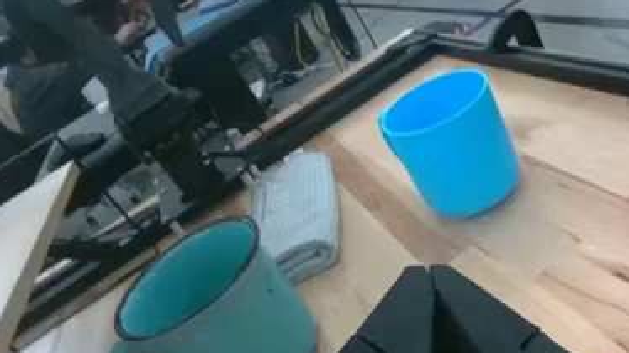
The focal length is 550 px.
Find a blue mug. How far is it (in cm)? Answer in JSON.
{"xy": [443, 103], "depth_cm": 44.9}
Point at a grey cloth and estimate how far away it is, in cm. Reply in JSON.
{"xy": [293, 195], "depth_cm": 56.2}
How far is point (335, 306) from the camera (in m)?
0.424
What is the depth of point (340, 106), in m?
0.744
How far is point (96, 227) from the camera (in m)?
0.748
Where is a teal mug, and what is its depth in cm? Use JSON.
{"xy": [214, 316], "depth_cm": 32.5}
